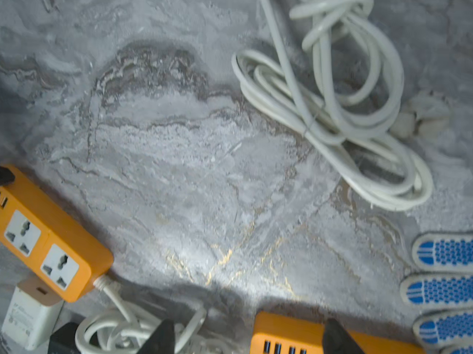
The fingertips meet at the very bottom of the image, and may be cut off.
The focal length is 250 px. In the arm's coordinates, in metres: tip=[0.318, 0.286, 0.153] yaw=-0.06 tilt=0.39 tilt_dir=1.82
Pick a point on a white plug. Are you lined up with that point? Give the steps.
White plug: pixel (35, 302)
Going straight down, the gripper lands at: (272, 237)
Gap right in the image: about -0.244 m
Gap up in the image: about -0.071 m
Image right, in the arm's axes = (cos(yaw), sin(yaw)) = (cos(-0.06), sin(-0.06)) = (0.998, -0.060)
Image up, in the arm's axes = (-sin(yaw), cos(yaw)) = (0.060, 0.998)
Move = gap right * image right + gap up * image up = -0.244 * (0.998, -0.060) + (-0.071) * (0.060, 0.998) = (-0.248, -0.056) m
Goal = tip + move = (0.318, 0.286) + (-0.248, -0.056) = (0.070, 0.230) m
Distance to move = sqrt((-0.248)^2 + (-0.056)^2) = 0.254 m
Lined up (within 0.02 m)? 0.254 >= 0.02, so no
